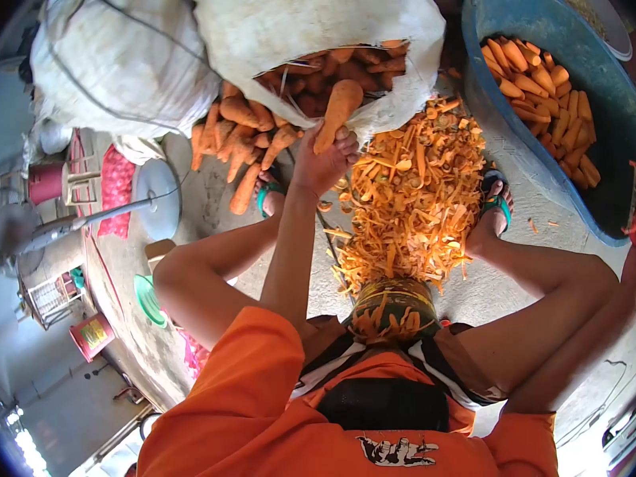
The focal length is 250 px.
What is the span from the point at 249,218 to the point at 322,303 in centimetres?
40.3

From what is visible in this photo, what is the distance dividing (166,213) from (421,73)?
1.149m

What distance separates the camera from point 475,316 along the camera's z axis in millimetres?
682

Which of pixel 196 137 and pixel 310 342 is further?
pixel 196 137

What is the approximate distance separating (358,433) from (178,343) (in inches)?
64.30

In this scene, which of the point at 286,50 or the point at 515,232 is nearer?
the point at 286,50

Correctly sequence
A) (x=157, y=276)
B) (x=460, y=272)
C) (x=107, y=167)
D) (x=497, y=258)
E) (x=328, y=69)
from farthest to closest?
(x=107, y=167), (x=460, y=272), (x=328, y=69), (x=497, y=258), (x=157, y=276)

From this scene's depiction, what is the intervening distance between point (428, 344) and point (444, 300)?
372 mm

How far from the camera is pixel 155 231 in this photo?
107.5 cm

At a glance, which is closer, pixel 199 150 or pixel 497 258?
pixel 497 258

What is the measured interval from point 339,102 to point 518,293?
81.2cm

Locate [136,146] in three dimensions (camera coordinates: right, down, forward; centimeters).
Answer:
(-81.2, -40.9, 81.3)

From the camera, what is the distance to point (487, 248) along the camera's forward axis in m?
0.503

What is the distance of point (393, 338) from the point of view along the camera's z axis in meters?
0.450

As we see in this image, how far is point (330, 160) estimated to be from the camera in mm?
417

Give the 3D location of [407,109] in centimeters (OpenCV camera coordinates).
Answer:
(22.5, -32.9, 53.1)

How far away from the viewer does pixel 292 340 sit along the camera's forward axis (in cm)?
31.2

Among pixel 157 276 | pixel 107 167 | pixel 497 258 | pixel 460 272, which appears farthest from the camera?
pixel 107 167

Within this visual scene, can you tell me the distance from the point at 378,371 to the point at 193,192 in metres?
0.917

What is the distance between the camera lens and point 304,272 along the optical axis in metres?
0.395

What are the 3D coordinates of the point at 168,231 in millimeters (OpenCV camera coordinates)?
(-724, -33, 1032)

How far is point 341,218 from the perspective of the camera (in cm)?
76.5

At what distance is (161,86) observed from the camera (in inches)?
16.29
